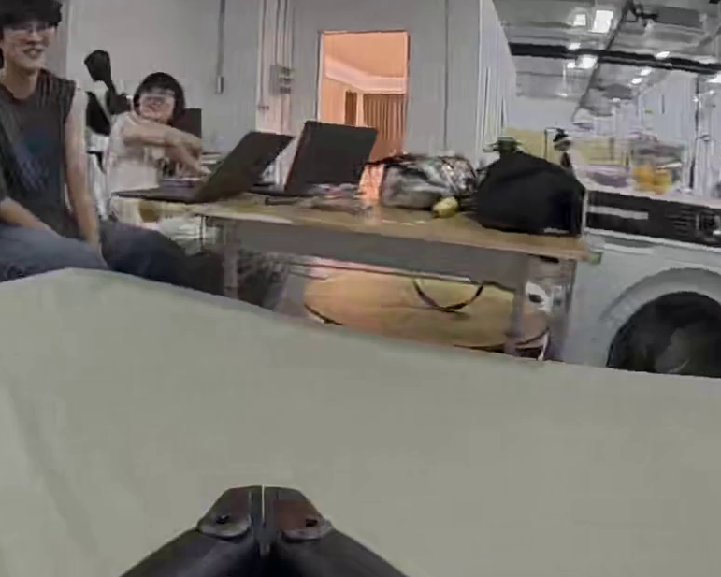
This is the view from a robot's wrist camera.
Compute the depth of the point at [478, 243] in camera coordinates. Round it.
Around 39 in.
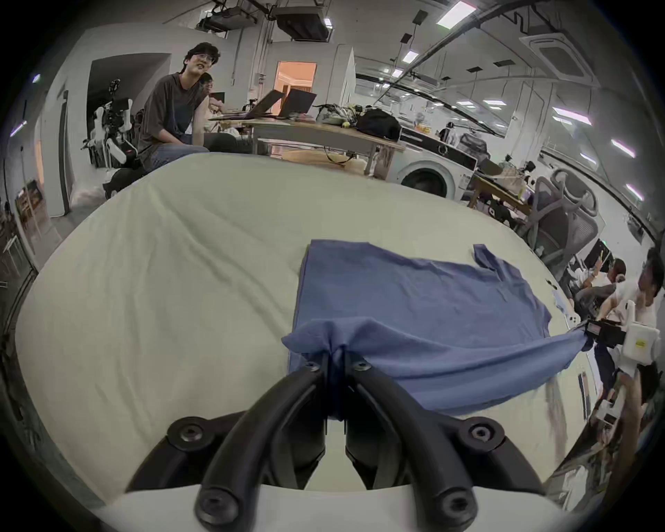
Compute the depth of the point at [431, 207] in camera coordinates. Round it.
Around 27 in.
